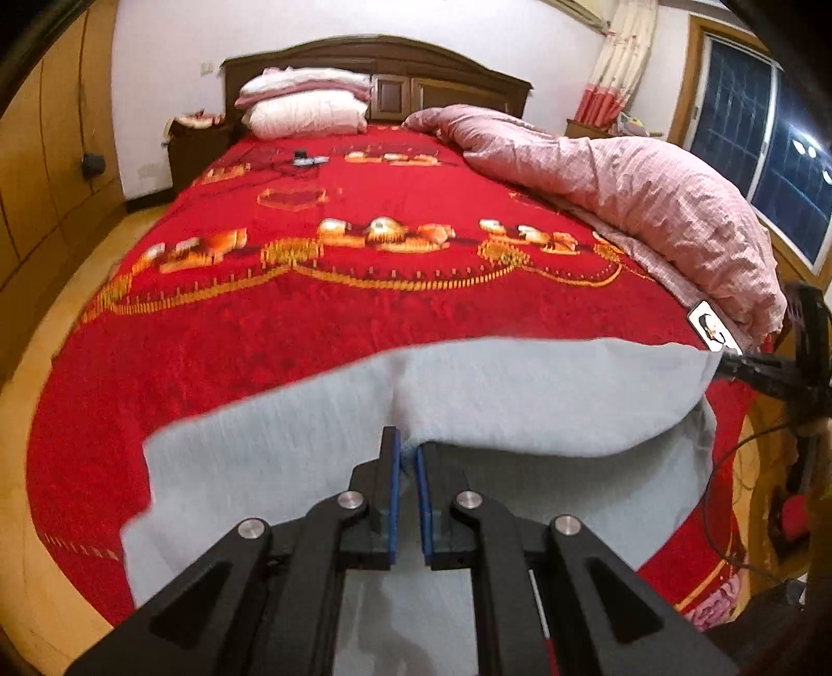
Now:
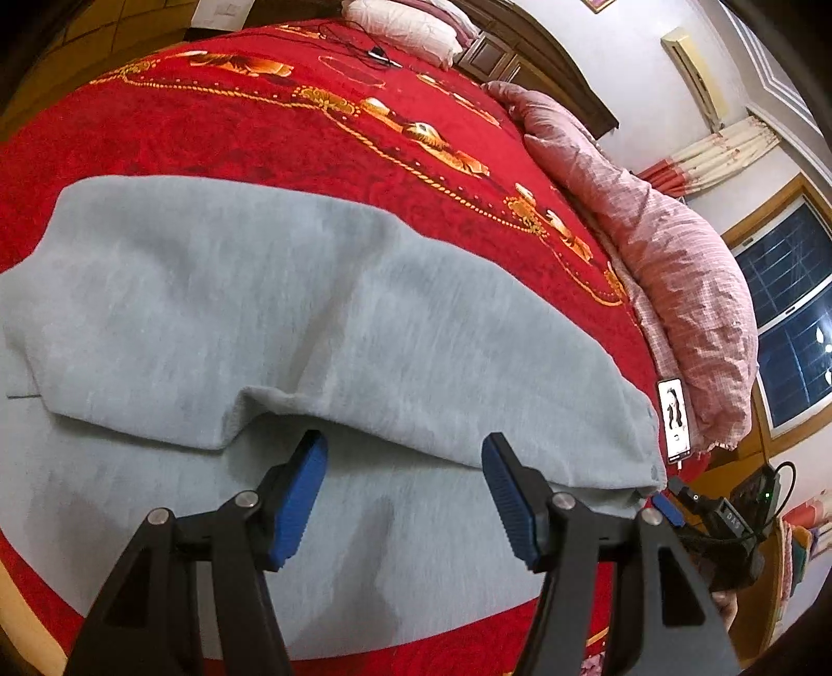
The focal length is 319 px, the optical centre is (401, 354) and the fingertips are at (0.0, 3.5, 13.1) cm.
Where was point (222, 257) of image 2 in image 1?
[295, 442]
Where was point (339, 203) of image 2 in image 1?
[356, 366]
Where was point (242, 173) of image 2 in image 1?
[272, 374]
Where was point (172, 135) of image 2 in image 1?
[197, 364]
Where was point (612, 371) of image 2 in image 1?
[630, 354]
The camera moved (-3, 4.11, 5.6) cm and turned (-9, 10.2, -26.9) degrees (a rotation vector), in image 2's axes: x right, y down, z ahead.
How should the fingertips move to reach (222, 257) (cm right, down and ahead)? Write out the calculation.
Match in image 1: (295, 442)
Lens distortion: too large to triangulate
Estimated depth ≈ 12.8 cm
Right of the camera ≈ -8.5 cm
Down from the camera ≈ -4.6 cm
From the fingertips = (right, down, depth) − fingertips = (-8.5, -4.6, 12.8) − (0.0, 3.5, 13.1) = (-8.5, -8.1, -0.3) cm
Would closing now pinch that exact spot? no
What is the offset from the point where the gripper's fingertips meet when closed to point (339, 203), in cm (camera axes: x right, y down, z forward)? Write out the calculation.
Match in image 1: (356, 366)
Lens distortion: too large to triangulate
Estimated depth ≈ 15.8 cm
Right of the camera ≈ -3.4 cm
Down from the camera ≈ -8.2 cm
From the fingertips = (right, down, depth) − fingertips = (-3.4, -8.2, 15.8) − (0.0, 3.5, 13.1) = (-3.4, -11.7, 2.7) cm
Would closing now pinch that exact spot? no
